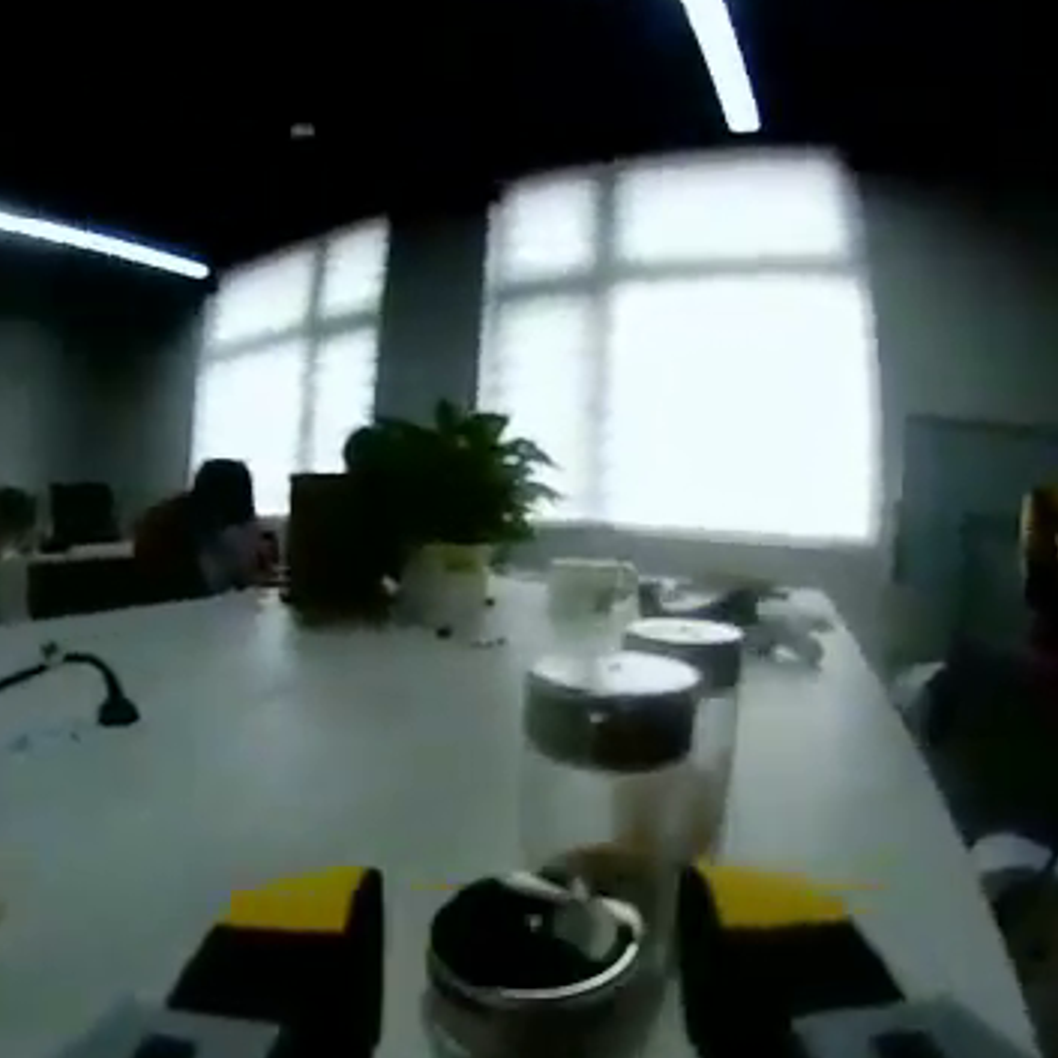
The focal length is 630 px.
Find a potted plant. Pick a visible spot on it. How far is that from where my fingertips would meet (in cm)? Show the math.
Where the fingertips would meet: pixel (523, 839), depth ~ 12.4 cm
Potted plant: pixel (448, 484), depth ~ 101.4 cm
Forward = object depth - fingertip depth = 101.4 - 12.4 = 89.0 cm
Right of the fingertips ~ -14.2 cm
Down from the fingertips ~ -23.6 cm
Straight-line distance = sqrt(forward**2 + right**2 + down**2) = sqrt(89.0**2 + (-14.2)**2 + (-23.6)**2) = 93.2 cm
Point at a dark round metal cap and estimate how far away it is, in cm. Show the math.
Position in the image: (621, 708)
Edges: (526, 713), (693, 713)
Apparent size = 693 - 526 = 167 px
Physical size ~ 5.1 cm
Depth = focal length * physical size / apparent size = 630 * 5.1 / 167 = 19.2 cm
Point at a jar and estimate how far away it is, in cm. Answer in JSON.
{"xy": [708, 645], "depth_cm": 25.5}
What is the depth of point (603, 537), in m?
2.653
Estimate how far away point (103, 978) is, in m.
0.159
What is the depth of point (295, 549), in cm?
112.3
